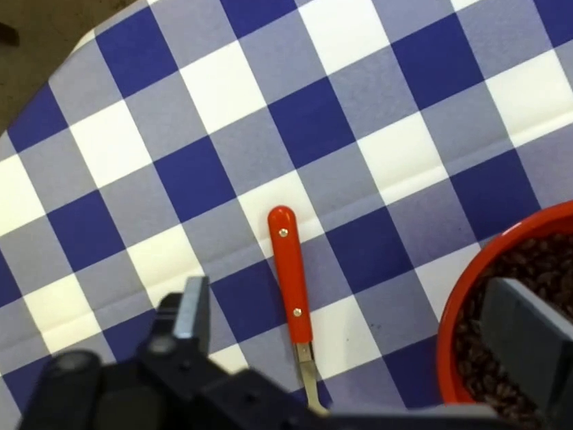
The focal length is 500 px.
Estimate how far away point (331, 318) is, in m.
0.32
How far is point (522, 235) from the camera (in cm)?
25.1
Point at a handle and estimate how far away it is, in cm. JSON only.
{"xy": [281, 216], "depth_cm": 30.6}
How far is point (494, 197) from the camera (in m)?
0.30
